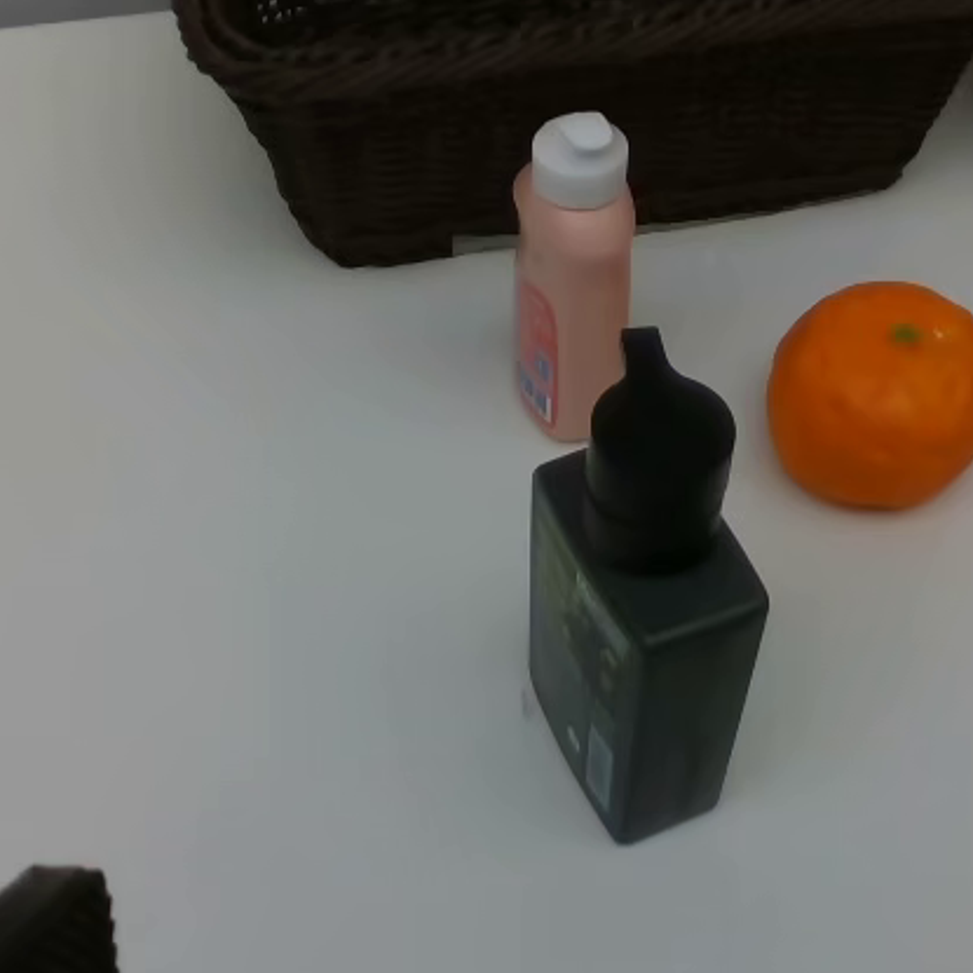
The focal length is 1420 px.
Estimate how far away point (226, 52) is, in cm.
46.1
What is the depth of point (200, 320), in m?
0.511
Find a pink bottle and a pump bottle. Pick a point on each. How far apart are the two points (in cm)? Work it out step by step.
Pink bottle: pixel (568, 273), depth ≈ 42.2 cm
Pump bottle: pixel (643, 631), depth ≈ 30.0 cm
Offset across the image ≈ 9.9 cm
Depth offset = 42.2 - 30.0 = 12.2 cm
Total distance = √(offset across the image² + depth offset²) = √(9.9² + 12.2²) = 15.7 cm
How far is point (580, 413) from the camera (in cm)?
47.0
